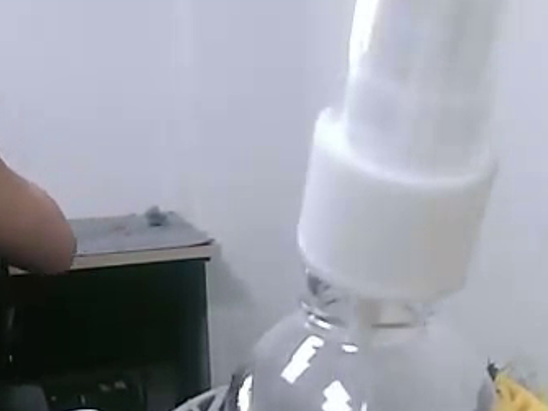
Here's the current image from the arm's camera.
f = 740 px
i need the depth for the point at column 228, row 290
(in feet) About 5.7ft from the camera.
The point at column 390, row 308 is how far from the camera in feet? About 0.3ft from the camera.
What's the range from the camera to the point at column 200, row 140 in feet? That's 5.9ft.
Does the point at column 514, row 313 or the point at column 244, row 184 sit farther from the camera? The point at column 244, row 184 is farther.
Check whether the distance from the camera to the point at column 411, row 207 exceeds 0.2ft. Yep
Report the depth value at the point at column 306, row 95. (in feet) The camera is 5.0ft from the point at column 306, row 95.
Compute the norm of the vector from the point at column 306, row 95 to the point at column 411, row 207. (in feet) I'd say 4.7ft.
